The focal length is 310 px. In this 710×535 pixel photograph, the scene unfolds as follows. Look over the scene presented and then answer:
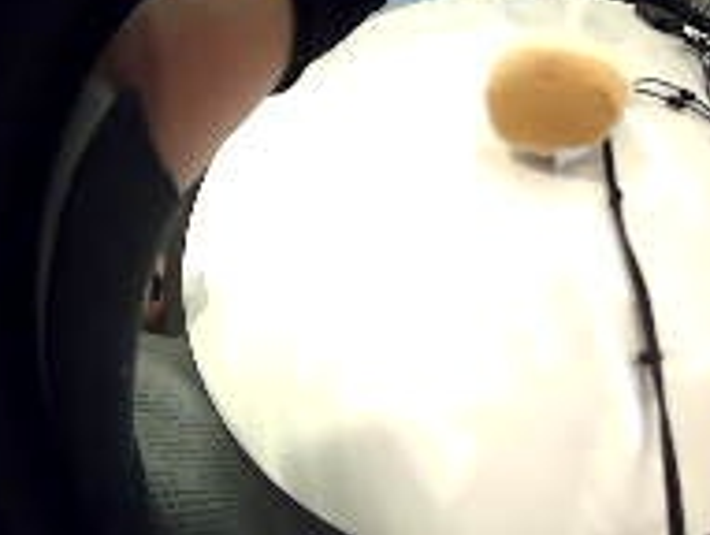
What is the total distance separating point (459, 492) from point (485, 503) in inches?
0.61

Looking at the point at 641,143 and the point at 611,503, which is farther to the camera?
the point at 641,143

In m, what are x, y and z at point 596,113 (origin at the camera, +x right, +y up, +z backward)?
(0.138, 0.104, -0.132)

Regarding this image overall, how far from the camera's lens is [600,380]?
0.394 feet

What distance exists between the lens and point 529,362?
0.143 m

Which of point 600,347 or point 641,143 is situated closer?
point 600,347

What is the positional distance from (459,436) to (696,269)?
8.03 inches

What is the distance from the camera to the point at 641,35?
26.6cm

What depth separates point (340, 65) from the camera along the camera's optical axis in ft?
1.300

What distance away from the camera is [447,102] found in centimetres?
27.1

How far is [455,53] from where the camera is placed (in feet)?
1.071

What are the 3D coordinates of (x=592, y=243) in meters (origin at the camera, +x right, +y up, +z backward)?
(0.152, 0.018, -0.155)

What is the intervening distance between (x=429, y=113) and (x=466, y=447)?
279mm

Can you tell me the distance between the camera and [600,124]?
137 mm

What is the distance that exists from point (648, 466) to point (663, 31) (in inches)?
29.35

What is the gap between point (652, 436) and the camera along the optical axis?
0.092 m

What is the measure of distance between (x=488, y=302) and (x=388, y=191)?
0.118 m

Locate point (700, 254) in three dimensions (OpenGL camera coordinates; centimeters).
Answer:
(23.8, 1.2, -11.4)

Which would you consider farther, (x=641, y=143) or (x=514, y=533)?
(x=641, y=143)

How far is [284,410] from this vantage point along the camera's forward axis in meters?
0.193

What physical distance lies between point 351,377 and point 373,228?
0.102 metres
